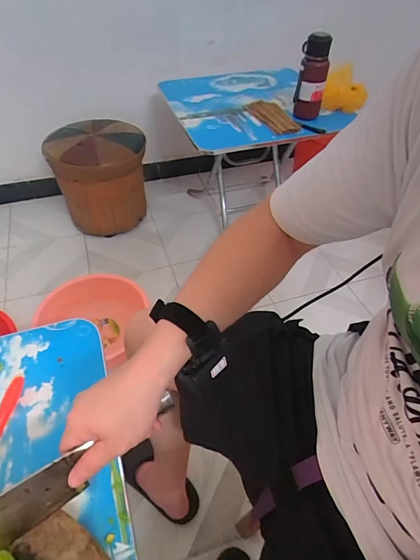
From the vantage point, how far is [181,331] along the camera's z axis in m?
0.351

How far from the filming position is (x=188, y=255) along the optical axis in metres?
1.394

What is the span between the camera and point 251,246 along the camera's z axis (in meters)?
0.378

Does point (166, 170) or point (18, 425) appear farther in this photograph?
point (166, 170)

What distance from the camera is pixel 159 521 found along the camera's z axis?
0.826m

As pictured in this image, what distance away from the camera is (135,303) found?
1205 mm

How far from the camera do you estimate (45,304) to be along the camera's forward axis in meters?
1.096

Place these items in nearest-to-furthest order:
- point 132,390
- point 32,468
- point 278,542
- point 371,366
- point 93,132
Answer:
point 132,390, point 371,366, point 278,542, point 32,468, point 93,132

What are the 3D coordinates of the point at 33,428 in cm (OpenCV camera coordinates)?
(-24.3, 20.4, 50.2)

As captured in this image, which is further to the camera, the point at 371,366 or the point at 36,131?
the point at 36,131

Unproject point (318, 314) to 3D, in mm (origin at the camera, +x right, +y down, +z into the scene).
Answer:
(347, 110, 1170)

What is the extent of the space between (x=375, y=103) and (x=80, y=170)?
1064mm

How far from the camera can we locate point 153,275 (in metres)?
1.330

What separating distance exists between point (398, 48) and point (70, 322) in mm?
1210

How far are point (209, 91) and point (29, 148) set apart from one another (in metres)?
0.703

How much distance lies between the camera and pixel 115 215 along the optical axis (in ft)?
4.461

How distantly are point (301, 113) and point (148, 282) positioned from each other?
0.749 m

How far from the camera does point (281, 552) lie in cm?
40.1

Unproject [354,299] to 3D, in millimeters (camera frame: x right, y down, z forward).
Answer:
(466, 64, 1181)

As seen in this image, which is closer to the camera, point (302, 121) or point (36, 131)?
point (302, 121)

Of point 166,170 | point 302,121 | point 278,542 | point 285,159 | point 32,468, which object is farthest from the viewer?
point 166,170

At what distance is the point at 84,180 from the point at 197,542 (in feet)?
3.504

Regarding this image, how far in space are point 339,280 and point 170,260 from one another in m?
0.604
